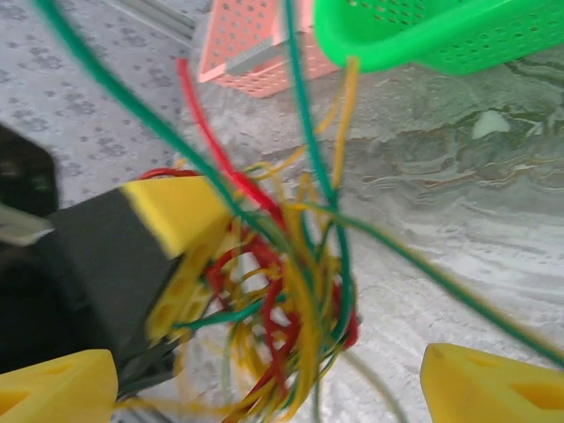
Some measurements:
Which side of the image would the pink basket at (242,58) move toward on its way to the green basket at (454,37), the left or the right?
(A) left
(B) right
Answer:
B
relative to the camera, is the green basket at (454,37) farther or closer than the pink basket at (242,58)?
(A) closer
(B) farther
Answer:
A
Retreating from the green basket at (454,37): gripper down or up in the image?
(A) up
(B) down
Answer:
B
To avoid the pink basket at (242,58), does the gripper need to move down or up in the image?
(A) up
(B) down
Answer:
B
